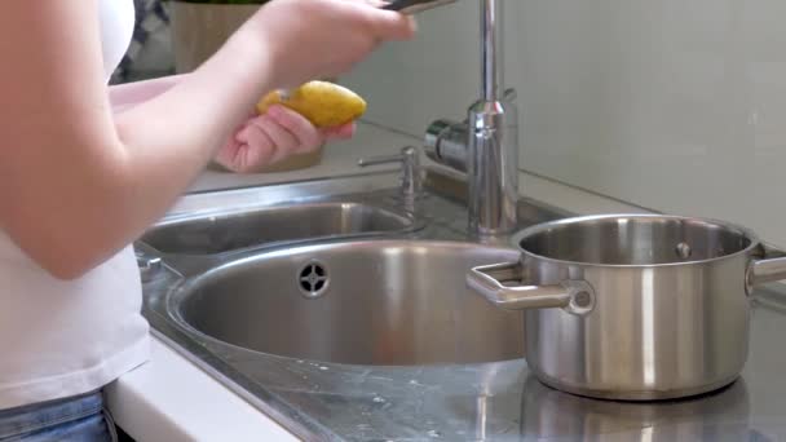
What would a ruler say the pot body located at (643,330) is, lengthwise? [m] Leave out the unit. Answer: 0.17
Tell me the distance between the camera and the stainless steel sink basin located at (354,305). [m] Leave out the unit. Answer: 2.30
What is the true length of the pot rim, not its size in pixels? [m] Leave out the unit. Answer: 0.21
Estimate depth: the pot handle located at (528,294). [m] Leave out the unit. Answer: 1.68
